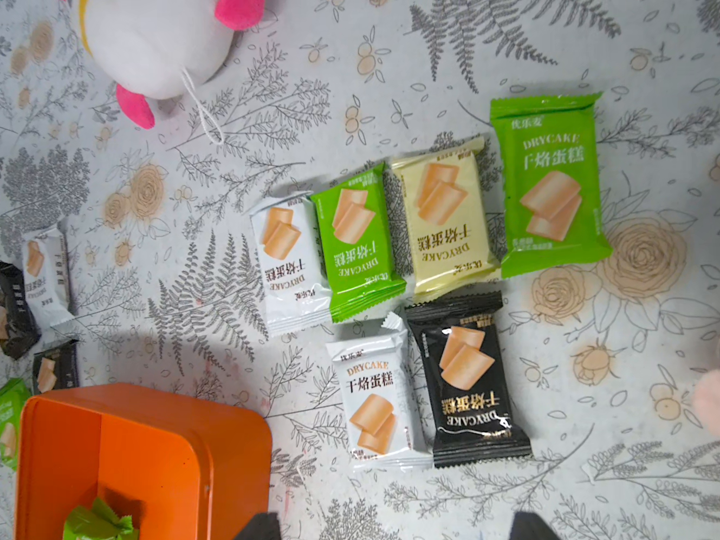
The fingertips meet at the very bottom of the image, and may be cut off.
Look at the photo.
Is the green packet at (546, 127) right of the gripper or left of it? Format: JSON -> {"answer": "right"}
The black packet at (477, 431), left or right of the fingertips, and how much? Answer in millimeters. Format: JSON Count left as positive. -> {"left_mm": -43}
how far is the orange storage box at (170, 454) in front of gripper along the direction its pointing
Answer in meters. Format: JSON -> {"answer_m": 0.155}
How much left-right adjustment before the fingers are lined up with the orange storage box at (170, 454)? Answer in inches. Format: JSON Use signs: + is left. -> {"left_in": 7.2}
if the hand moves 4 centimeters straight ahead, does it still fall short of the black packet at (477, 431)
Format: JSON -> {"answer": true}
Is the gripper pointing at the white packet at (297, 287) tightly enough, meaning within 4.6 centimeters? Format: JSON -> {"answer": false}
